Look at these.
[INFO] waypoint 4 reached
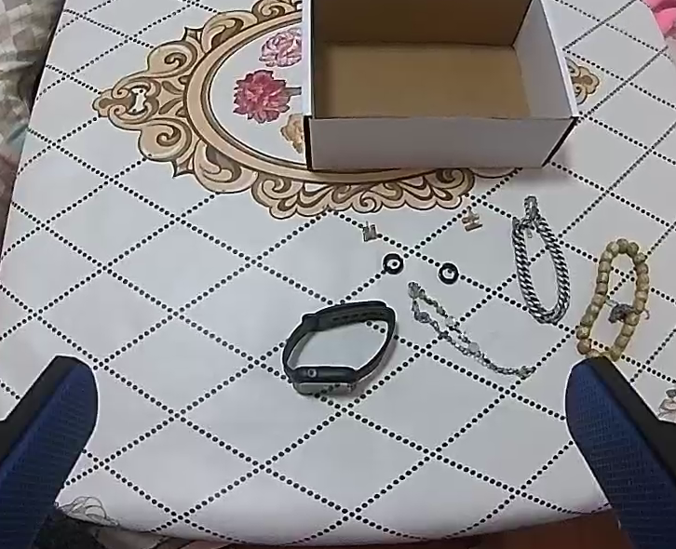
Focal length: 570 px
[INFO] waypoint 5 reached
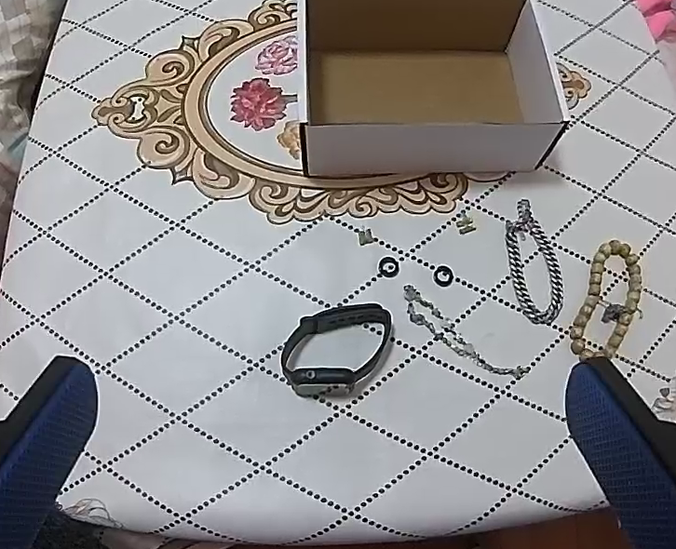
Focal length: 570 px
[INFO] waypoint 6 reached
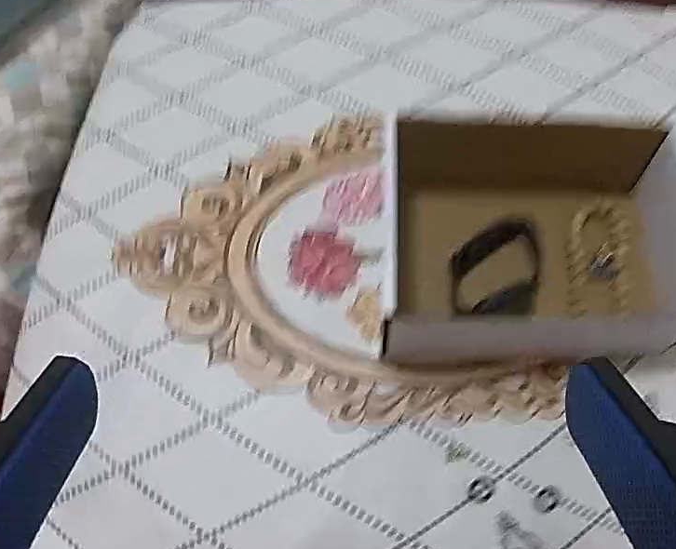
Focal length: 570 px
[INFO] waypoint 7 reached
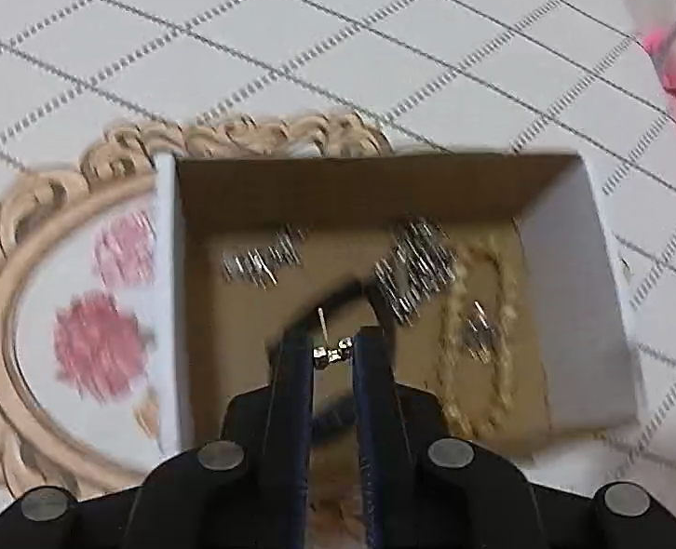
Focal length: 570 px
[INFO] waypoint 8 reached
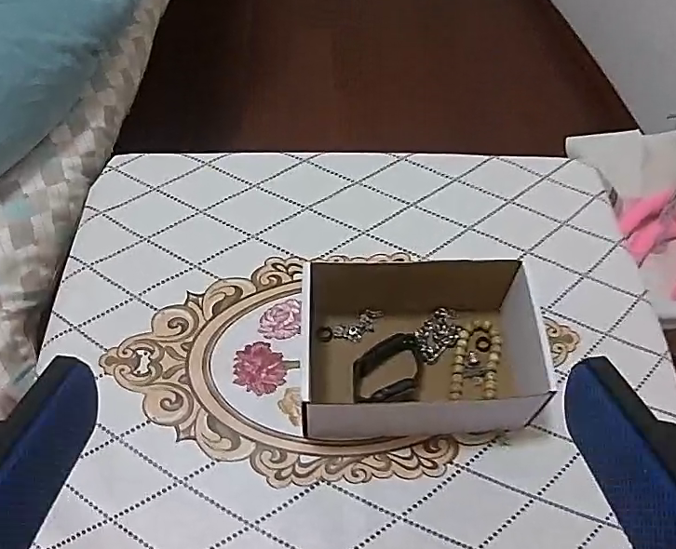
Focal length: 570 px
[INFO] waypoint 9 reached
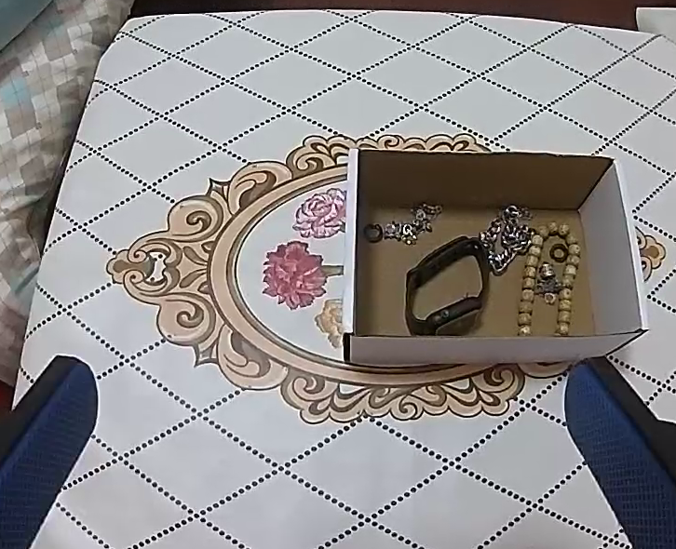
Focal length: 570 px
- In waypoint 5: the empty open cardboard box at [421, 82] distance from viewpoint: 0.427 m
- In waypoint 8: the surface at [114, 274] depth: 0.502 m
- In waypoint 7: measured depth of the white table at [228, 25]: 0.295 m
